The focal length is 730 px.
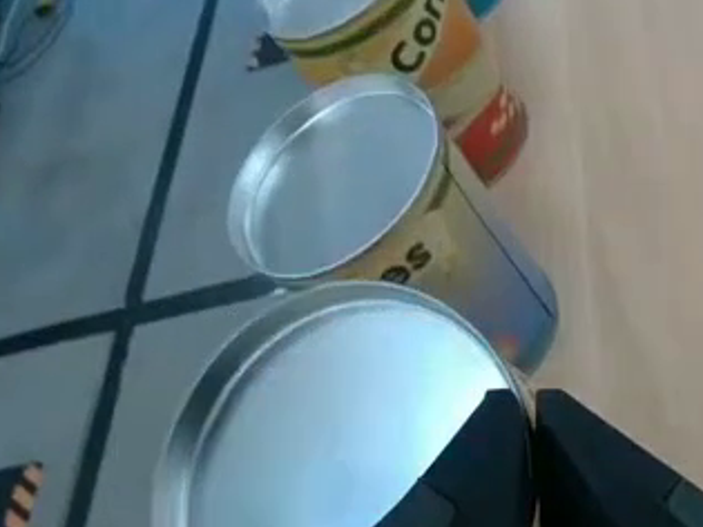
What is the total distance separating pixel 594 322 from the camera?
230 millimetres

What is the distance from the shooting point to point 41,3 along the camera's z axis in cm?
340.8

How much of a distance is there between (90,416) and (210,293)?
0.43m

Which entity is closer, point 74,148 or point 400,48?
point 400,48

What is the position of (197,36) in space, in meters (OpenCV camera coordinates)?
(-0.502, -0.757, 2.564)

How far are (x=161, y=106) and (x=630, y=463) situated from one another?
98.90 inches

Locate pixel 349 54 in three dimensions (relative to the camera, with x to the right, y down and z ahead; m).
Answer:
(0.000, -0.066, 0.234)

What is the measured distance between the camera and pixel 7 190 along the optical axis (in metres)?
2.71

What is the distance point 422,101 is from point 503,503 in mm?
145

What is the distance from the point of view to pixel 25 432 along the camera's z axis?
1996 mm

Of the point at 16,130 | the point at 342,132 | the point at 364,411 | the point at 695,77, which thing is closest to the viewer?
the point at 364,411

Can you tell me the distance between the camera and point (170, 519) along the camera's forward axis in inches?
5.15

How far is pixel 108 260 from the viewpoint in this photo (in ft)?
7.16

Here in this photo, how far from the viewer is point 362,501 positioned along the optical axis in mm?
117

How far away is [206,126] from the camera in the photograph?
225.8 cm

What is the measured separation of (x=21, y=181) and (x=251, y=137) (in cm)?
103.8

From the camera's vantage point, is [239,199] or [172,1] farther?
[172,1]

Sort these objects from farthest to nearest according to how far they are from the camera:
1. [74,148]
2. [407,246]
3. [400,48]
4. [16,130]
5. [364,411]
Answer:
[16,130]
[74,148]
[400,48]
[407,246]
[364,411]

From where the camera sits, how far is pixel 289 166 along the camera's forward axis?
214 mm

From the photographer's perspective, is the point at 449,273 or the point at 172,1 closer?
the point at 449,273

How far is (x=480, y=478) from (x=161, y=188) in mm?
2226

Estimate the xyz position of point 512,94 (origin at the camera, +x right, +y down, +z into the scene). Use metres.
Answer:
(0.064, -0.067, 0.284)

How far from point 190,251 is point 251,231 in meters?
1.83
